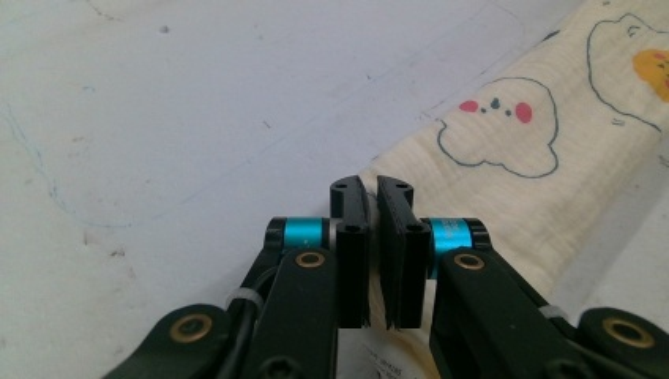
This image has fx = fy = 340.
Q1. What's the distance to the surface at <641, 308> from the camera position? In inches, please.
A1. 5.1 in

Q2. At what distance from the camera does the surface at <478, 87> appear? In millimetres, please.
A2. 195 mm

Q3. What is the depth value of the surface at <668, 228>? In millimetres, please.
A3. 150 mm

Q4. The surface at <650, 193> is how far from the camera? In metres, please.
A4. 0.160 m

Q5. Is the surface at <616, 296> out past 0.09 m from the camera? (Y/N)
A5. Y

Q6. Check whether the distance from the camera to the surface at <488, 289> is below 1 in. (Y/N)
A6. N

